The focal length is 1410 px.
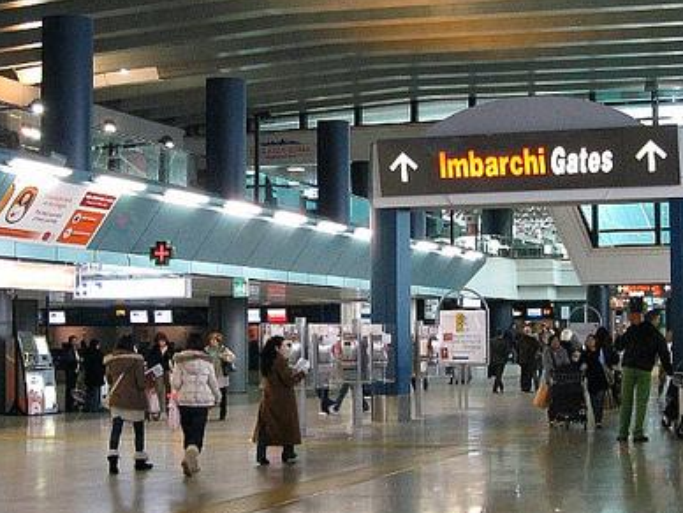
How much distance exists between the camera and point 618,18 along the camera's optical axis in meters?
25.1

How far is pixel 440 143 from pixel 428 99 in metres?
14.8

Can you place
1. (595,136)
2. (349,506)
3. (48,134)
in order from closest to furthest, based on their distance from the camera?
(349,506), (595,136), (48,134)

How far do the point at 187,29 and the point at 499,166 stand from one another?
8.08 m

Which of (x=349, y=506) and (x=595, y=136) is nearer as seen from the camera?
(x=349, y=506)

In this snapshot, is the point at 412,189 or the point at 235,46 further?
the point at 235,46

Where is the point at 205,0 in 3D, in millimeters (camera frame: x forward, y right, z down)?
(22042, -2140, -4004)

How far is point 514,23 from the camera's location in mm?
24776

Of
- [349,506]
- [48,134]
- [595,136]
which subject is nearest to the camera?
[349,506]

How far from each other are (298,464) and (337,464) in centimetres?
45

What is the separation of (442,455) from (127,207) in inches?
381

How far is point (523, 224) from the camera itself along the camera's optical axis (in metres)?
52.0

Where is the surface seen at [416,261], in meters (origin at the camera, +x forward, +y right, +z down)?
(40.60, 2.14, 0.15)

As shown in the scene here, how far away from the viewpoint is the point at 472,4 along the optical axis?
2318 centimetres

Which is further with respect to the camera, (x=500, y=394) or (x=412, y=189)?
(x=500, y=394)

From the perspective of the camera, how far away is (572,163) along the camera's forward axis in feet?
60.3

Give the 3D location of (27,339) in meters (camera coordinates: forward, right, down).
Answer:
(27.78, -6.20, 1.63)

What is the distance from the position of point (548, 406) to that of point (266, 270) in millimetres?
10729

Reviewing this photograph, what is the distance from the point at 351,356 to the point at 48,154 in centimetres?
582

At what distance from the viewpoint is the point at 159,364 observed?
87.5ft

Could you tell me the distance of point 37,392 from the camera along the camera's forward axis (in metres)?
27.3

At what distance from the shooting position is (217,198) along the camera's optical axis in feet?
86.7

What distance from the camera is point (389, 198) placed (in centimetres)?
1964
